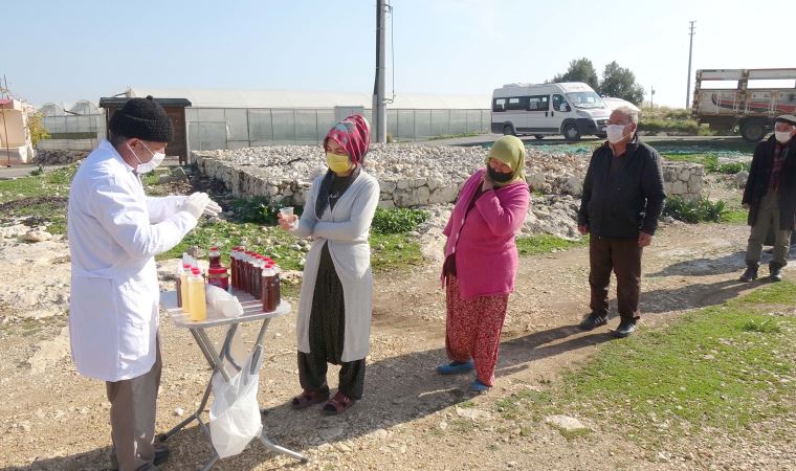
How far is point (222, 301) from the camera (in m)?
2.79
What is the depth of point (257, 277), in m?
3.05
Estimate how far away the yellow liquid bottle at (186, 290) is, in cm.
279.7
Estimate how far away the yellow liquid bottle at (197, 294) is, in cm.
274.8
